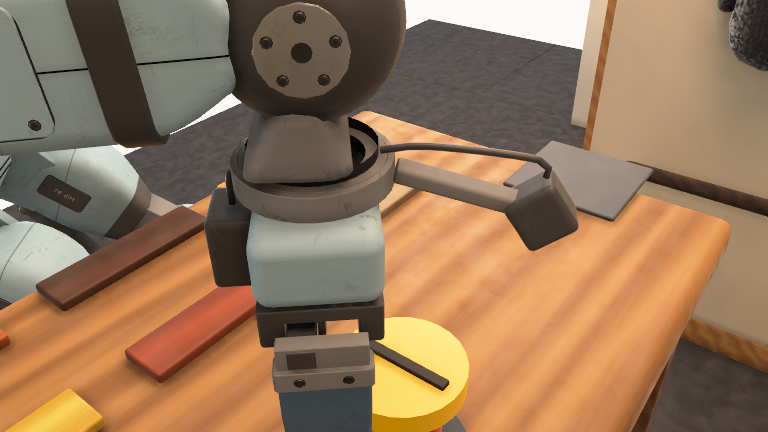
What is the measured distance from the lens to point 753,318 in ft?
5.242

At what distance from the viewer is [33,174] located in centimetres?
114.8

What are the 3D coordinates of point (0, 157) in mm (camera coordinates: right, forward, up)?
(-618, 1026, 94)

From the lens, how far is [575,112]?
2.814m

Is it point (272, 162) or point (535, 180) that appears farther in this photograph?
point (535, 180)

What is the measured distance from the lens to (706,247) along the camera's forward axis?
67.7cm

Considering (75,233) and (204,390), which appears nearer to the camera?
(204,390)

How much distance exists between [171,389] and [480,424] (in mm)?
254

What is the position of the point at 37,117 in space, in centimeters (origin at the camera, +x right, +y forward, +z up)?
(-11.7, 21.6, 3.3)

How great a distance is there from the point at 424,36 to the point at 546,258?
3429 millimetres

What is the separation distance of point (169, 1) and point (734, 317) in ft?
5.753

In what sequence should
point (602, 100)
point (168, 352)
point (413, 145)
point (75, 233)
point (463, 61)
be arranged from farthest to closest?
point (463, 61)
point (602, 100)
point (75, 233)
point (168, 352)
point (413, 145)

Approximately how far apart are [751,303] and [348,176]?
1639mm

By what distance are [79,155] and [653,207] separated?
0.975 metres

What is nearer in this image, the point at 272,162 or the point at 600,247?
the point at 272,162

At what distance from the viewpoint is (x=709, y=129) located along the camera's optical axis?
1454mm

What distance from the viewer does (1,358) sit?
56.2 centimetres

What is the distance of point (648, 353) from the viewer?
0.553 metres

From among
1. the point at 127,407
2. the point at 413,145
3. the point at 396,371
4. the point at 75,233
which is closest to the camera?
the point at 413,145

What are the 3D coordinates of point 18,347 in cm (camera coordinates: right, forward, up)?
(-32.8, 57.2, -11.8)

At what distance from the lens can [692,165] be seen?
151.6 centimetres

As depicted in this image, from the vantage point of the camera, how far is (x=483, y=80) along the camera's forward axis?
129.75 inches

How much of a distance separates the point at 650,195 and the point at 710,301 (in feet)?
1.059
